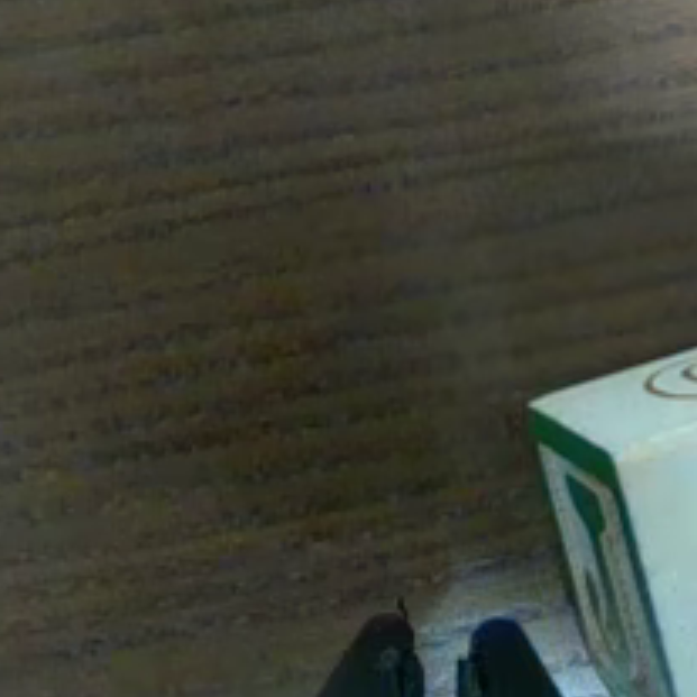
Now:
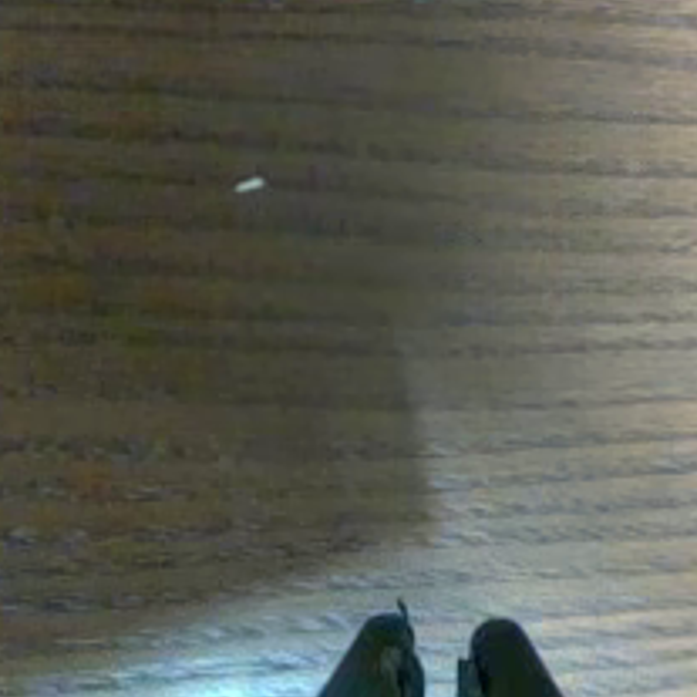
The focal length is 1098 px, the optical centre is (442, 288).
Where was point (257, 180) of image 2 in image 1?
out of view
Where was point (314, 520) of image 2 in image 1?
out of view
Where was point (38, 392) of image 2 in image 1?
out of view
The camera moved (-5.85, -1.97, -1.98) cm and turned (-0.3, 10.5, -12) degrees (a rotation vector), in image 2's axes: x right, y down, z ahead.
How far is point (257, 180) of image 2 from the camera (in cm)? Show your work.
In image 1: out of view, so can't triangulate
Estimated depth ≈ 10.4 cm
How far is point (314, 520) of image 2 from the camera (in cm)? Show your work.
In image 1: out of view, so can't triangulate
Estimated depth ≈ 10.8 cm
